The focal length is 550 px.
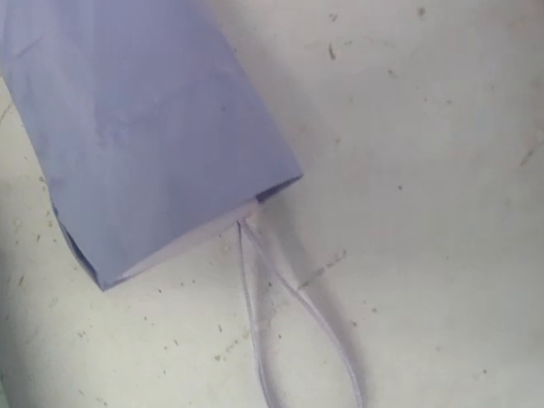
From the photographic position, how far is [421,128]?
0.193m

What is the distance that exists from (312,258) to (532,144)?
0.072 m

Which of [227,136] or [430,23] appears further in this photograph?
[430,23]

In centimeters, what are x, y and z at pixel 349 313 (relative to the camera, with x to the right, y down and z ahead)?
(2.3, 3.3, 18.8)

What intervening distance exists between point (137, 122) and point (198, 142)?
0.066 feet

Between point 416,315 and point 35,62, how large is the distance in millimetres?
143

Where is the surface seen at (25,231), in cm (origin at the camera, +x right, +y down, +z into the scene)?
(-9.6, 1.0, 20.1)

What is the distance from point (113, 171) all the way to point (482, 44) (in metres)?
0.123

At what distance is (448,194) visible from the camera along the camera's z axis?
189mm

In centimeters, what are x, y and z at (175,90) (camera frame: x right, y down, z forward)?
(-3.1, -3.4, 17.3)

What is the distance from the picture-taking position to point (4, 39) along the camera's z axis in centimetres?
17.6

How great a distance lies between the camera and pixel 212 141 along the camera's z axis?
6.74 inches

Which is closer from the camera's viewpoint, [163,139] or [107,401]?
[163,139]

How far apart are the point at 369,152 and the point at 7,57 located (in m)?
0.125

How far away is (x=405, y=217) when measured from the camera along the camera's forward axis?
19.0 centimetres

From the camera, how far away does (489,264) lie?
0.610ft

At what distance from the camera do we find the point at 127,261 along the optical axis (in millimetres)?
162

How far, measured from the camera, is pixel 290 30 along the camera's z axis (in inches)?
7.90

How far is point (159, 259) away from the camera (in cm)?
16.9

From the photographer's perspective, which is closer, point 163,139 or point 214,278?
point 163,139

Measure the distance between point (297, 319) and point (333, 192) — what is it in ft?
0.134
